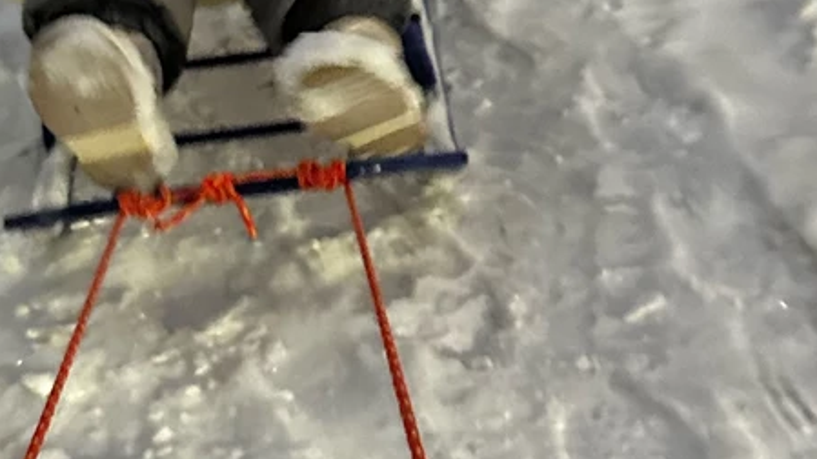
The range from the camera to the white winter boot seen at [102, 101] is 1.49 m.
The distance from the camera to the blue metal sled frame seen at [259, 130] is 1.70 m.
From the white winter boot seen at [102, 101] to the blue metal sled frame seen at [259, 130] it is 0.25 m.
